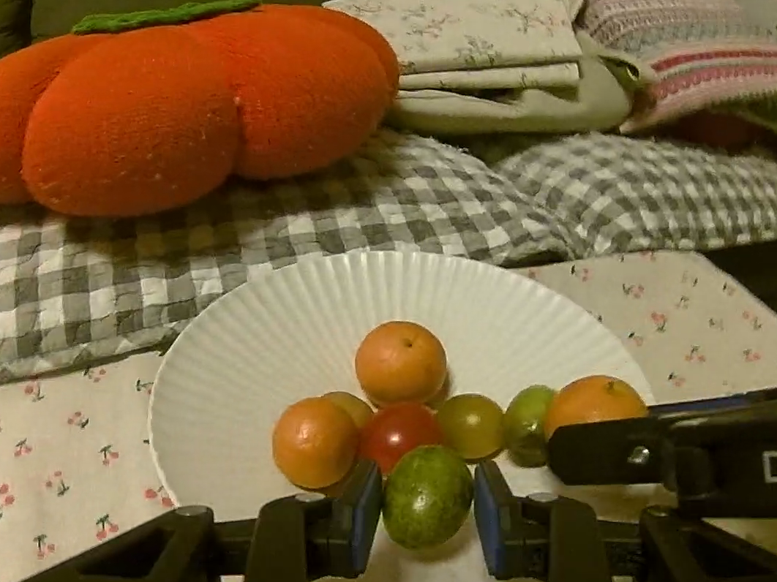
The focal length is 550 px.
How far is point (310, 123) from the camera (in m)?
0.29
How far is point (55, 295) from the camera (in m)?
0.25
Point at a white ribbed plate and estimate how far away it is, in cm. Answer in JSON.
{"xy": [282, 337], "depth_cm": 26.1}
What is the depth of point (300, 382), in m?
0.25
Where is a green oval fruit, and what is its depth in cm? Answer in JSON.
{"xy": [429, 485], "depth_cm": 15.1}
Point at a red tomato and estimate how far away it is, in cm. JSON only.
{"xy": [404, 426], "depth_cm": 20.7}
